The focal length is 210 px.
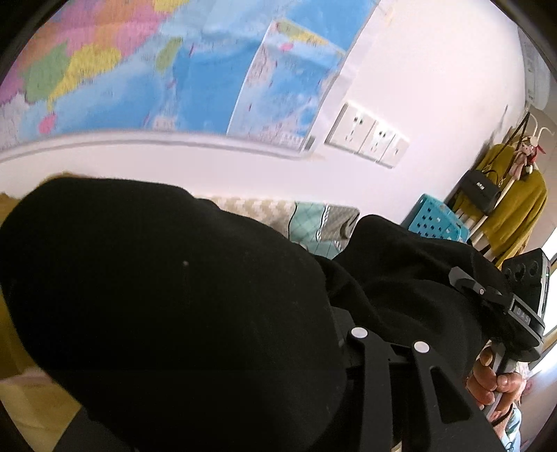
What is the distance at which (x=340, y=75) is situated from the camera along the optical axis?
0.271 m

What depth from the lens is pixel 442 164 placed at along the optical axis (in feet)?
1.895

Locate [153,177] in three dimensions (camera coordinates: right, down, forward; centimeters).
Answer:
(-19.7, -9.6, 29.8)

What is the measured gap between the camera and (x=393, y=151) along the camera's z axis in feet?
1.473

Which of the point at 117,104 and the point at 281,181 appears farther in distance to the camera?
the point at 281,181

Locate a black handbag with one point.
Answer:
(482,190)

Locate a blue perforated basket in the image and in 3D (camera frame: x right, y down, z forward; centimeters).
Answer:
(435, 219), at (60.2, -6.4, 64.0)

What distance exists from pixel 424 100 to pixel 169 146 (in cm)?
56.5

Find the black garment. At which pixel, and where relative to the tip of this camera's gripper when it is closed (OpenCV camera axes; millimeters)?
(167, 306), offset (-30, -15, -78)

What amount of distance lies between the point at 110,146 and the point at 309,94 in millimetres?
319

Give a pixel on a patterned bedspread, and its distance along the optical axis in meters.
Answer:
(313, 223), 0.497 meters

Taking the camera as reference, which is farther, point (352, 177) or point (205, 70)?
point (352, 177)

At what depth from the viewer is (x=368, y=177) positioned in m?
0.493

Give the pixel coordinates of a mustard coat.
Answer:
[515,205]

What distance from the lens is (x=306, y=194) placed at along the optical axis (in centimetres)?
46.4

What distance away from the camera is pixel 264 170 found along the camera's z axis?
0.377 m

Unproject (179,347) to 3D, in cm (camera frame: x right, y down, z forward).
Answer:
(-2.7, 3.1, 4.9)

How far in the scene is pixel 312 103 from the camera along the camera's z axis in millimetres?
300

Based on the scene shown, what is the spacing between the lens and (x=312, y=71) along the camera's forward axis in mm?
255

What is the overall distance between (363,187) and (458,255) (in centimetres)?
40.8

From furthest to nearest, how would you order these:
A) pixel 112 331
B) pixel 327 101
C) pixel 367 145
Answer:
pixel 367 145 → pixel 327 101 → pixel 112 331

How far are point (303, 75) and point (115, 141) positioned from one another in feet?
0.972
